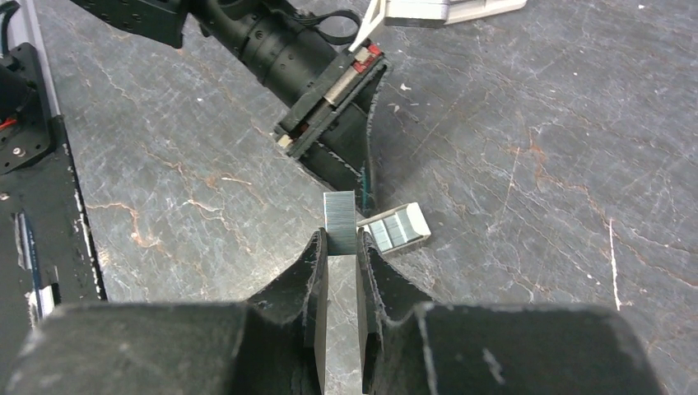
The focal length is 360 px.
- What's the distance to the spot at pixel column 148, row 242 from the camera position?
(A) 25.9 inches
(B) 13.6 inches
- (B)
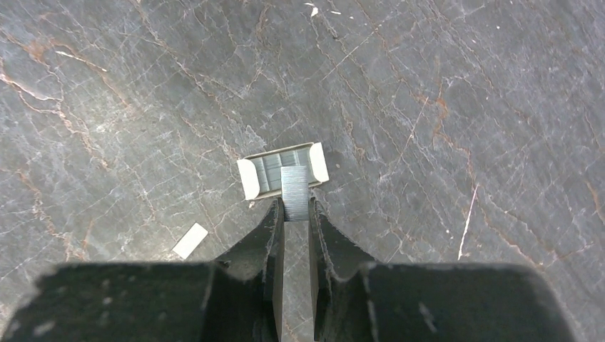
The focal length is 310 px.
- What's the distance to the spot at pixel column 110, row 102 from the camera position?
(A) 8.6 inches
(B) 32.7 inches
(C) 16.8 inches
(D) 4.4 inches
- (A)
